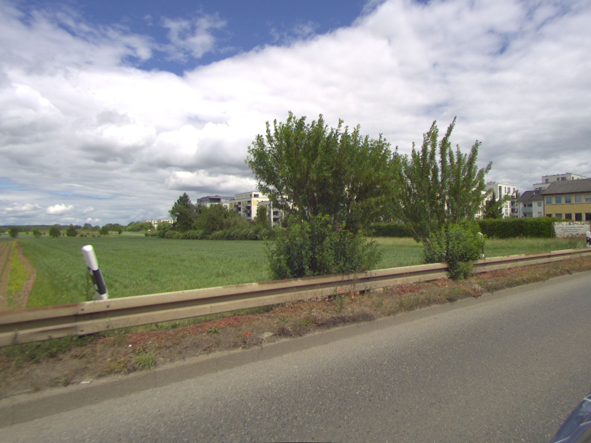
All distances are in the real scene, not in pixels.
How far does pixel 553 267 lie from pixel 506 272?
2.48 meters

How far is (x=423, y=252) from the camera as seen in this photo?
25.5 feet

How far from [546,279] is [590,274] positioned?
9.52 feet

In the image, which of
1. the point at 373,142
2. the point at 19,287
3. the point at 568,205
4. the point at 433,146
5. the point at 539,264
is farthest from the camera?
the point at 568,205

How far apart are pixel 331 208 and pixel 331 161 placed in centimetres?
72

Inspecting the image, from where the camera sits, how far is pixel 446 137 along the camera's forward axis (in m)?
8.36

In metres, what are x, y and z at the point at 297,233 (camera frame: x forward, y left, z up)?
(5.76, -0.04, -0.18)

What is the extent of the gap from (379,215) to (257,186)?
2.38m

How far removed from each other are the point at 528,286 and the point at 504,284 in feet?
3.36

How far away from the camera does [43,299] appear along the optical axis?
15.5m

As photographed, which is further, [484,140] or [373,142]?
[484,140]

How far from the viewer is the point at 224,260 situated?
85.6ft

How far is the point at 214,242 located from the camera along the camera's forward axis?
54.2 metres

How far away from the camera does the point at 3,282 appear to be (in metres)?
22.1

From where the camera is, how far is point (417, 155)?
8981mm

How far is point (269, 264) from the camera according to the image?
5670 millimetres

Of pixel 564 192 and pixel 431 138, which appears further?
pixel 564 192

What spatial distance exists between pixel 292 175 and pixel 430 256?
3639 mm

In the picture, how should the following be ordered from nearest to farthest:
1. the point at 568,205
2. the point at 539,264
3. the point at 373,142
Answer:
the point at 373,142 < the point at 539,264 < the point at 568,205

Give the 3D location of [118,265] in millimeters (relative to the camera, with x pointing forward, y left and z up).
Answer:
(25610, 12275, -2901)

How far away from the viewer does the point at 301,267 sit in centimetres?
562

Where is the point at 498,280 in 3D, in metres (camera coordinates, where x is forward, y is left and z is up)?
(7.73, -4.30, -1.21)

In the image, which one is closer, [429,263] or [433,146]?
[429,263]
